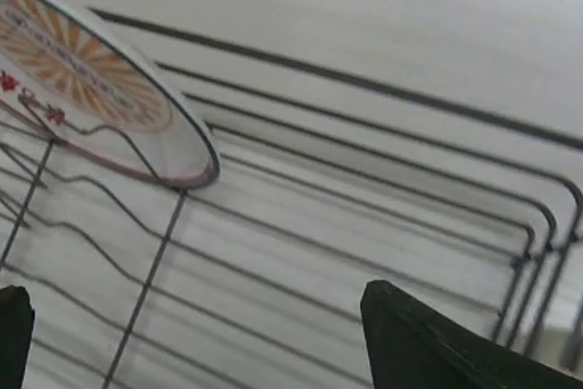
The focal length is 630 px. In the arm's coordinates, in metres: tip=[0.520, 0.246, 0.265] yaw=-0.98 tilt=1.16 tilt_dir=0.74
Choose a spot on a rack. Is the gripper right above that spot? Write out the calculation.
Rack: at (342, 244)
Where the gripper would land: (341, 348)
Gap right in the picture ≈ 0.005 m
Gap up in the picture ≈ 0.061 m
Picture right, in the arm's axes = (cos(yaw), sin(yaw)) = (cos(-0.98), sin(-0.98)) = (0.557, -0.830)
Picture up, in the arm's axes = (-sin(yaw), cos(yaw)) = (0.830, 0.557)
Move = gap right * picture right + gap up * picture up = 0.005 * (0.557, -0.830) + 0.061 * (0.830, 0.557) = (0.053, 0.030) m
Goal = tip + move = (0.520, 0.246) + (0.053, 0.030) = (0.573, 0.276) m
Distance to move = sqrt(0.053^2 + 0.030^2) = 0.061 m
Lined up (within 0.02 m)? 0.061 >= 0.02, so no
